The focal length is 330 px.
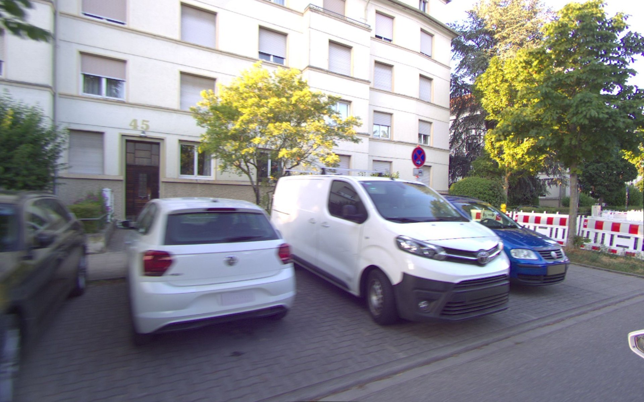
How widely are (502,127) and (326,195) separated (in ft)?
25.0

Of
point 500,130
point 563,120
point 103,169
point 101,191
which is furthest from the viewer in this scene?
point 103,169

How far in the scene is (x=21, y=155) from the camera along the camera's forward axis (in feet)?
26.9

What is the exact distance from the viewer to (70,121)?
12916 millimetres

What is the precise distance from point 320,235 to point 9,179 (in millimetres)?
8203

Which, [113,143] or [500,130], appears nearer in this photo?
[500,130]

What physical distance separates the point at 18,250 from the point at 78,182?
12.3 meters

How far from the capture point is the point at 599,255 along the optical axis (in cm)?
888

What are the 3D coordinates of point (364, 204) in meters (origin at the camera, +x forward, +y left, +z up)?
(4.39, -0.54, -0.02)

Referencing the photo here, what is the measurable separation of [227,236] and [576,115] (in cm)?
822

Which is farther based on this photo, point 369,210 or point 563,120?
point 563,120

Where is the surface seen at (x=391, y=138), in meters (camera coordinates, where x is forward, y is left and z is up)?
(21.33, -4.32, 4.04)

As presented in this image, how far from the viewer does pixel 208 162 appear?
16.1 metres

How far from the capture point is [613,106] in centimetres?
783

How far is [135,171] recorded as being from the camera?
1441 cm

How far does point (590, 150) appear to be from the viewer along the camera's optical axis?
10605 millimetres

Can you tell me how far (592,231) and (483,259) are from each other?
909cm

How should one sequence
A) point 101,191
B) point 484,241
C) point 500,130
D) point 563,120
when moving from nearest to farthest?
point 484,241 → point 563,120 → point 500,130 → point 101,191

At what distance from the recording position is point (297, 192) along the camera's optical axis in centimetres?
616

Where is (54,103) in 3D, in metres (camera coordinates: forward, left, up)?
(12.60, 10.31, 3.68)

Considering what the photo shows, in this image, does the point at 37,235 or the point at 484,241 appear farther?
the point at 484,241

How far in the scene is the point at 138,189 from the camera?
47.6 ft

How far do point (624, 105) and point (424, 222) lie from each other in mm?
7321
